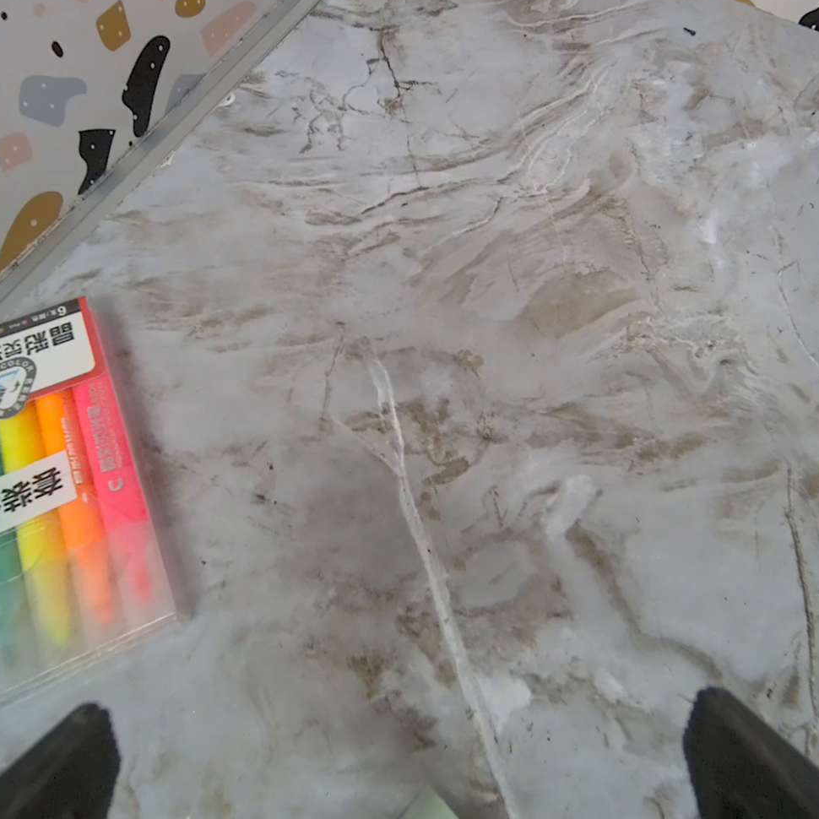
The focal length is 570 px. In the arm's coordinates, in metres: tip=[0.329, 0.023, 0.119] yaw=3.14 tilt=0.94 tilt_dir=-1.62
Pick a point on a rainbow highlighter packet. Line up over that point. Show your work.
Rainbow highlighter packet: at (18, 574)
Spot straight below the gripper: (369, 721)
Offset right in the picture ~ -0.122 m
Offset up in the picture ~ 0.043 m
Picture right, in the arm's axes = (cos(yaw), sin(yaw)) = (cos(3.14), sin(3.14)) = (-1.000, 0.002)
Picture up, in the arm's axes = (-sin(yaw), cos(yaw)) = (-0.002, -1.000)
Move = offset right * picture right + offset up * picture up = -0.122 * (-1.000, 0.002) + 0.043 * (-0.002, -1.000) = (0.122, -0.043) m
Target = tip + move = (0.329, 0.023) + (0.122, -0.043) = (0.451, -0.020) m
Distance to move = sqrt(0.122**2 + (-0.043)**2) = 0.129 m
Lined up to begin with (within 0.02 m)? 0.129 >= 0.02, so no
